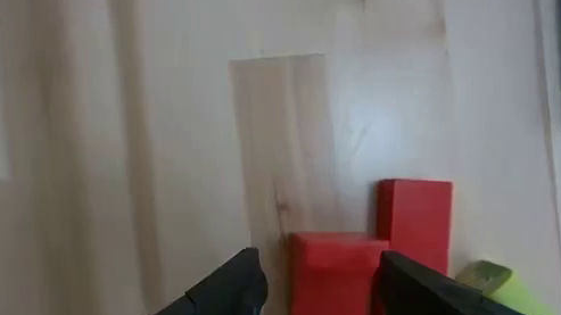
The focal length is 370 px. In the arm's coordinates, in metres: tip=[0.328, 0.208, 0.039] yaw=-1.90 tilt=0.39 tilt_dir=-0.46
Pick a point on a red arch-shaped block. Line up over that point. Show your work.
Red arch-shaped block: pixel (330, 304)
Where the gripper would land: (318, 259)
Gap right in the image ≈ 0.004 m
Gap up in the image ≈ -0.015 m
Image right, in the arm's axes = (cos(yaw), sin(yaw)) = (cos(-1.90), sin(-1.90)) = (-0.323, -0.946)
Image up, in the arm's axes = (-sin(yaw), cos(yaw)) = (0.946, -0.323)
Move = gap right × image right + gap up × image up = 0.004 × (-0.323, -0.946) + (-0.015) × (0.946, -0.323) = (-0.015, 0.001) m
Goal = tip + move = (0.328, 0.208) + (-0.015, 0.001) = (0.313, 0.209) m
Distance to move = √((-0.015)² + 0.001²) = 0.015 m
Lined up before the move (within 0.02 m)? 0.015 < 0.02, so yes
